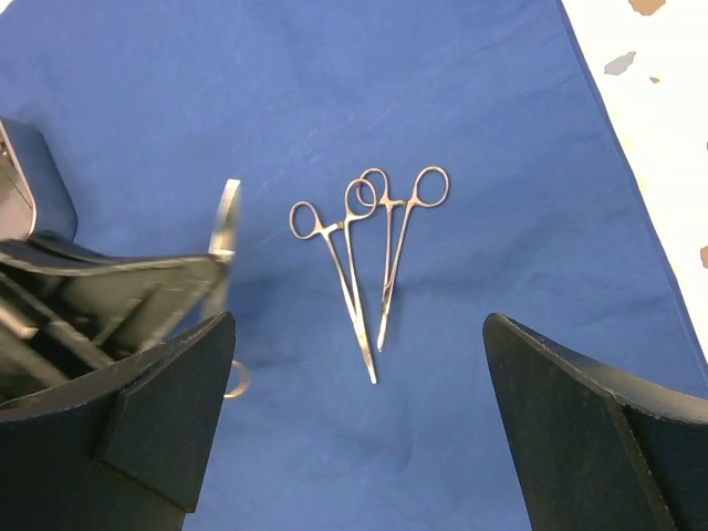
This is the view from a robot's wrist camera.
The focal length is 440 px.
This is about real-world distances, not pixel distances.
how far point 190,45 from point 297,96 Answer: 5 in or so.
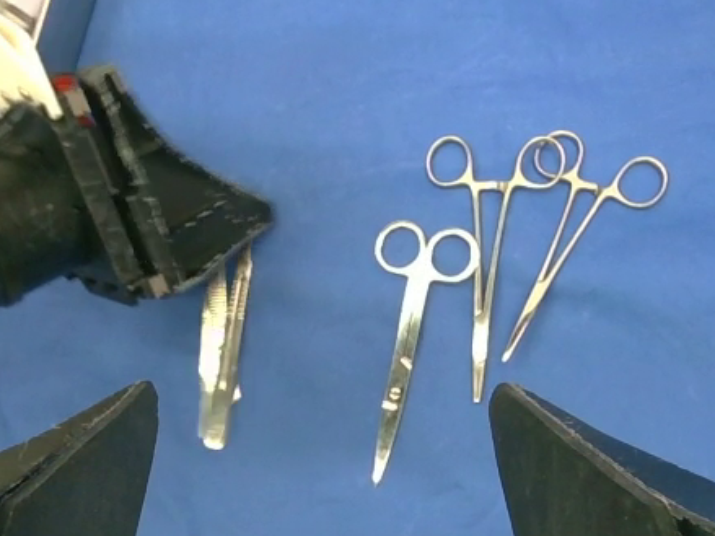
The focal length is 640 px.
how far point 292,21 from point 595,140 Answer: 7 in or so.
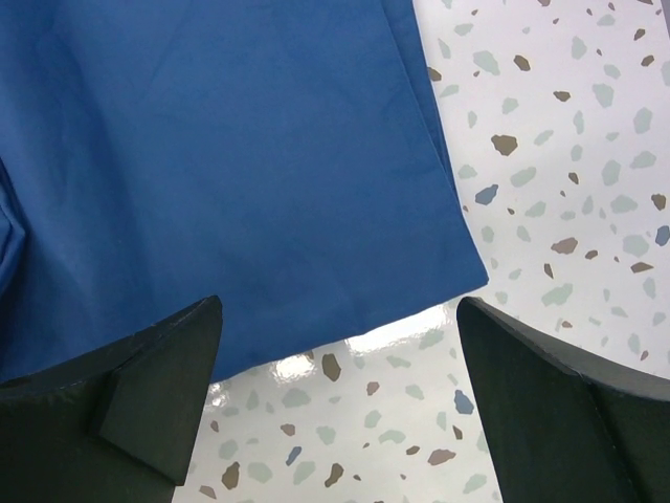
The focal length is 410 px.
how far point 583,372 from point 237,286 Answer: 9 in or so.
